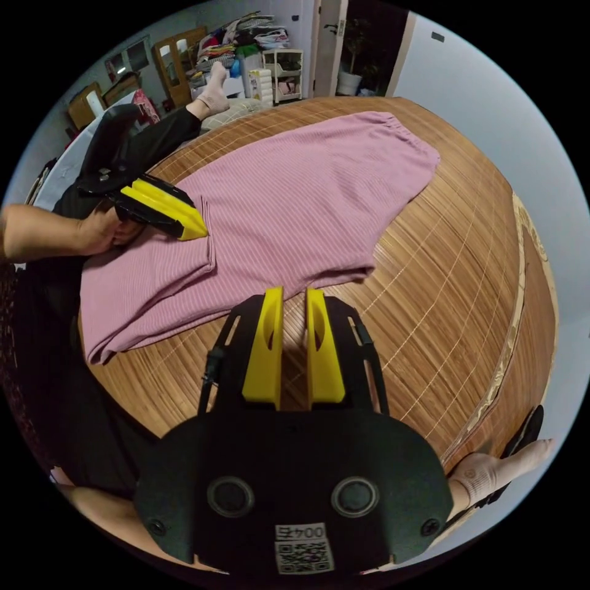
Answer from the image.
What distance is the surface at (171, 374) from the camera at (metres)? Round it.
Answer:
about 0.19 m
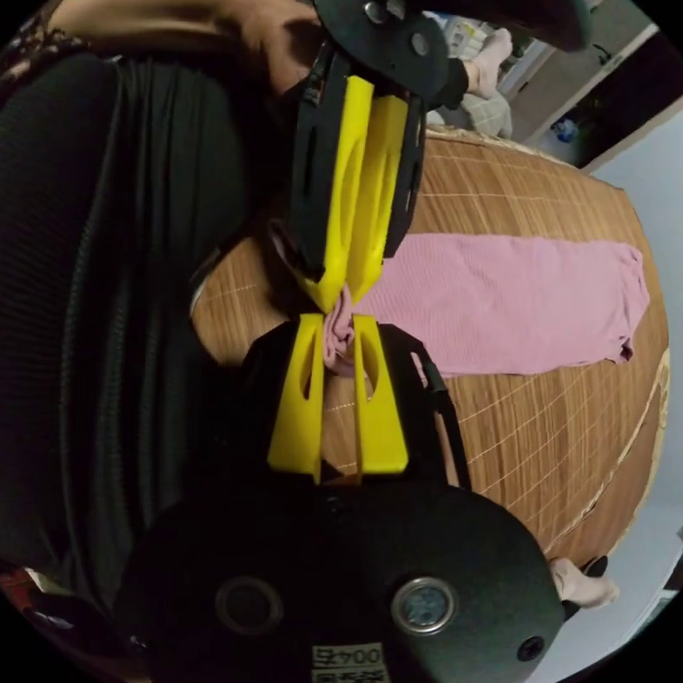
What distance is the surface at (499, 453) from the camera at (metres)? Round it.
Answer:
about 0.31 m
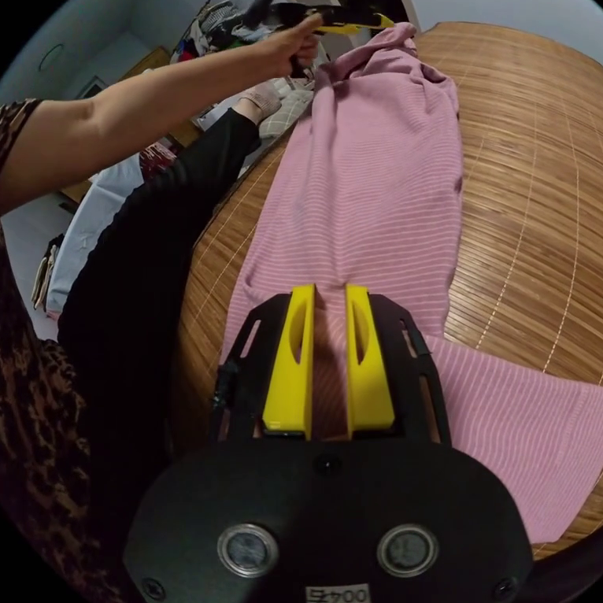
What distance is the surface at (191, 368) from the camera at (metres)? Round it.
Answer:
about 0.31 m
